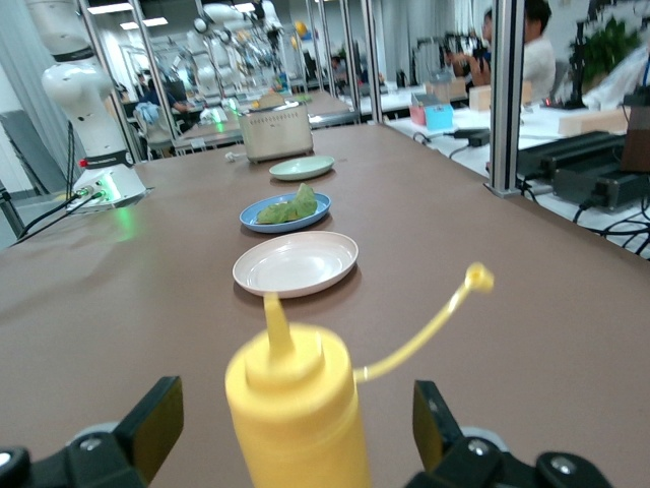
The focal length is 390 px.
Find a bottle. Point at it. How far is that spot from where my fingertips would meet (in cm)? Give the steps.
Where the fingertips would meet: at (301, 388), depth ≈ 16.4 cm
Bottle: at (291, 395), depth ≈ 16.6 cm
Forward = object depth − fingertip depth = 16.6 − 16.4 = 0.2 cm
Right of the fingertips ≈ -0.4 cm
Down from the fingertips ≈ 0.4 cm
Total distance = √(forward² + right² + down²) = √(0.2² + (-0.4)² + 0.4²) = 0.6 cm
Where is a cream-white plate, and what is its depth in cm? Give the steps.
Location: (295, 264)
Edge pixels: (234, 275), (358, 254)
Size in the image = √((358 − 234)² + (275 − 254)²) = 126 px
Actual size ≈ 19.4 cm
Depth = focal length × actual size ÷ size in the image = 390 × 19.4 ÷ 126 = 60.0 cm
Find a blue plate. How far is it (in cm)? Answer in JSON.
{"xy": [249, 216], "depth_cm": 85.9}
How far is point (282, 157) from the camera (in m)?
1.431
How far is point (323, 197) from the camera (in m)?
0.880
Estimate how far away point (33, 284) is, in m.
0.739
